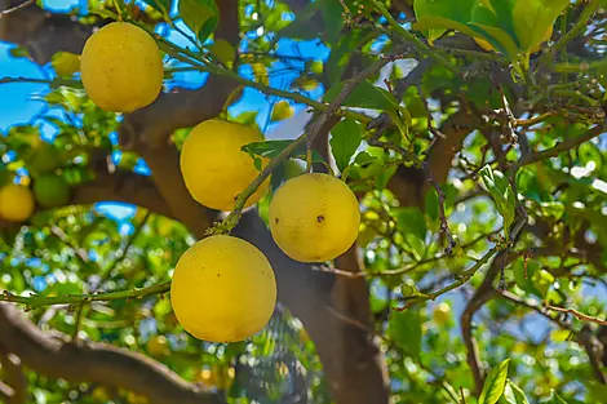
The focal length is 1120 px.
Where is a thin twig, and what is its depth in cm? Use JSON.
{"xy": [430, 180], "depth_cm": 86.1}
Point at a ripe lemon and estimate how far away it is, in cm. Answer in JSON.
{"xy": [222, 289], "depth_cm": 74.9}
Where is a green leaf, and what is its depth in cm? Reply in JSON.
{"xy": [278, 149], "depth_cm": 79.4}
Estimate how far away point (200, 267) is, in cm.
74.9
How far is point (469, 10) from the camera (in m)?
0.732
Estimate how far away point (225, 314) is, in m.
0.751
